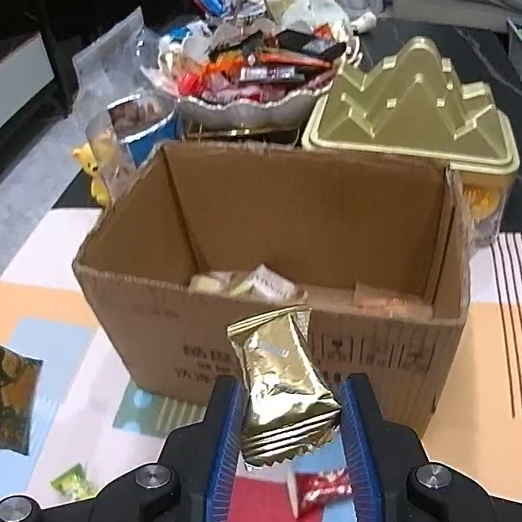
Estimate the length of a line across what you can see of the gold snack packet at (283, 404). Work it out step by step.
Real size ≈ 4.3 cm
Edge pixels: (261, 314), (296, 455)
Size in the image = √((296 − 261)² + (455 − 314)²) = 145 px
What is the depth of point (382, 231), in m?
0.370
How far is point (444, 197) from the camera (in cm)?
32.9
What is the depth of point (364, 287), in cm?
41.7
